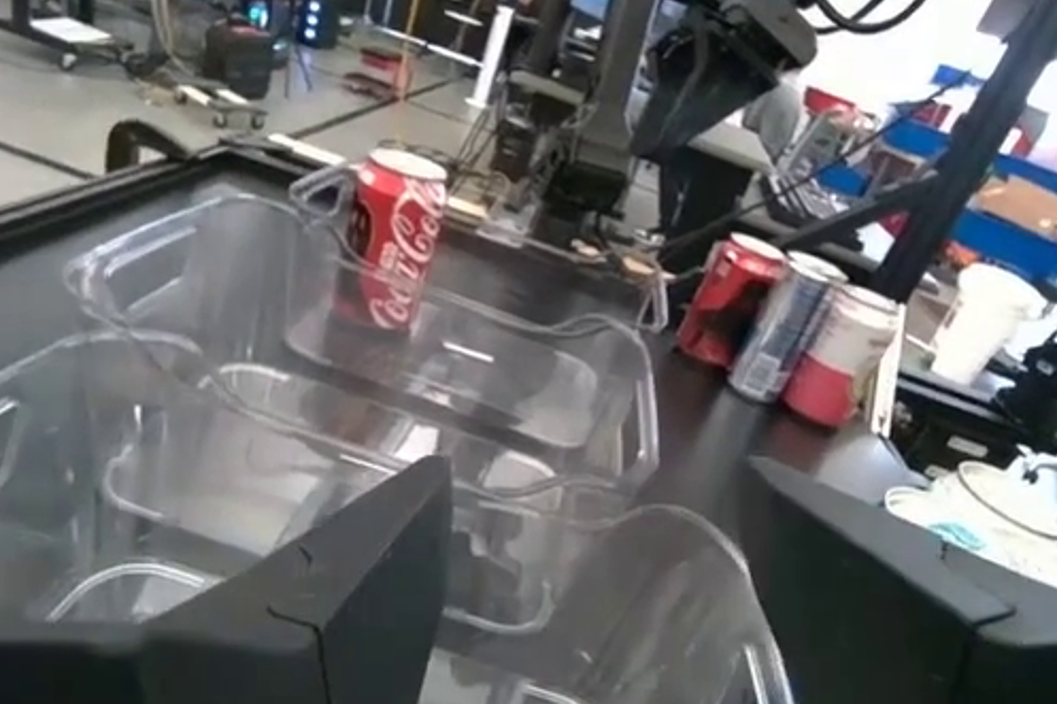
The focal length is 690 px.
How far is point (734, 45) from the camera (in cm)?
41.9
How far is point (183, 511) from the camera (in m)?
0.310
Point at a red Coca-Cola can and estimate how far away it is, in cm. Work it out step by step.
Location: (745, 271)
Edge pixels: (700, 358), (758, 240)
Size in the image = sqrt((758 - 700)**2 + (358 - 240)**2) = 131 px
Physical size ~ 12.4 cm
Distance from the camera = focal length * physical size / size in the image = 690 * 12.4 / 131 = 65.3 cm
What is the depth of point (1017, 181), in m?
4.157
